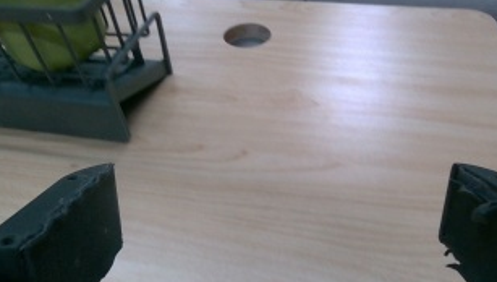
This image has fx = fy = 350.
Of point (138, 245) and the basket at (11, 108), the one farther from the camera is the basket at (11, 108).
Between point (190, 253) and point (337, 28), the greater distance from the camera belongs to point (337, 28).
Point (36, 137) lies at roughly 28.0 cm from the camera.
Looking through the camera, point (379, 65) is about 32.1 cm away.
Looking at point (395, 278) and point (297, 90), what sits nearer the lens is point (395, 278).
The actual distance between point (379, 65) and the basket at (11, 108) is close to 30.7 cm.
